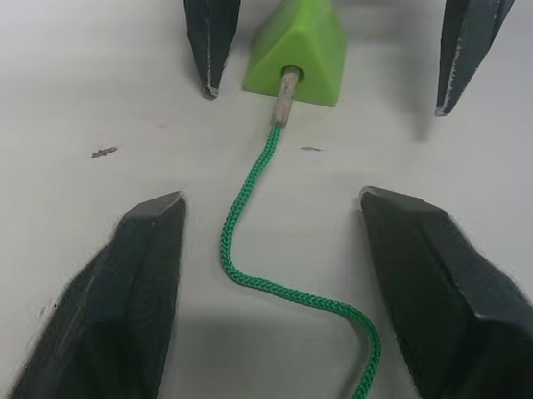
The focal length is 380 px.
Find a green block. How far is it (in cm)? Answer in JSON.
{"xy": [302, 35], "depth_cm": 10.8}
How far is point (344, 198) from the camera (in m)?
0.11
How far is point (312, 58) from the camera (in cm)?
11.3
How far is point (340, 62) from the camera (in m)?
0.13
